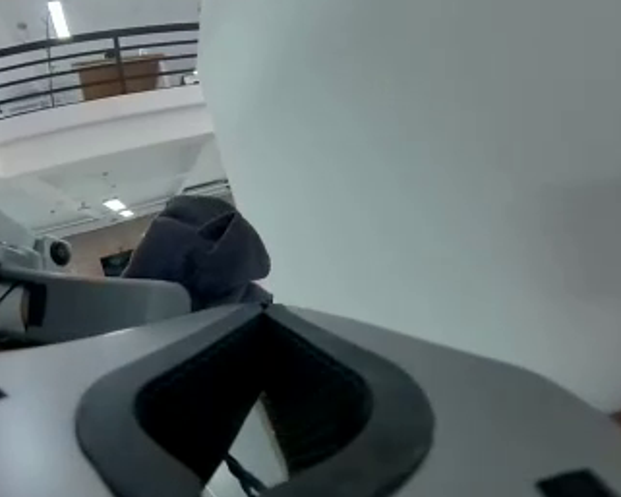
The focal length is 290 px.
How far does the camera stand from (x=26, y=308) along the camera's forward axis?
0.103 meters

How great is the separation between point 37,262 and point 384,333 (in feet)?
0.619

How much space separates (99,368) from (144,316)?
0.211 feet

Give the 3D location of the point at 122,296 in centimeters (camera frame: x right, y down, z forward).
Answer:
(-8.1, 2.5, 11.7)

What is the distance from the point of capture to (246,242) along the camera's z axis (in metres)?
0.144

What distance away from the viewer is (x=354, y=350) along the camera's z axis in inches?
3.28

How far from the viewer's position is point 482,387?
66mm

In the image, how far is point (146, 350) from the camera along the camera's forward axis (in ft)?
0.240

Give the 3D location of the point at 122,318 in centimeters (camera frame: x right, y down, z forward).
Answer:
(-8.1, 3.5, 11.8)

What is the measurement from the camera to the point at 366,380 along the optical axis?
0.071 metres

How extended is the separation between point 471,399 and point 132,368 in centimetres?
7.8

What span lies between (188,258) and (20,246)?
115mm

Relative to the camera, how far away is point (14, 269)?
0.103m

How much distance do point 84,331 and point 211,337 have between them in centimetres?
7.6

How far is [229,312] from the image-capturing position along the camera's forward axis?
4.01 inches

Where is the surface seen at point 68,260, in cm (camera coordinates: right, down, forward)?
(-16.6, 1.8, 16.9)

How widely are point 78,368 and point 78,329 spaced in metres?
0.070

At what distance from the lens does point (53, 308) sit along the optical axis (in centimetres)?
10.6
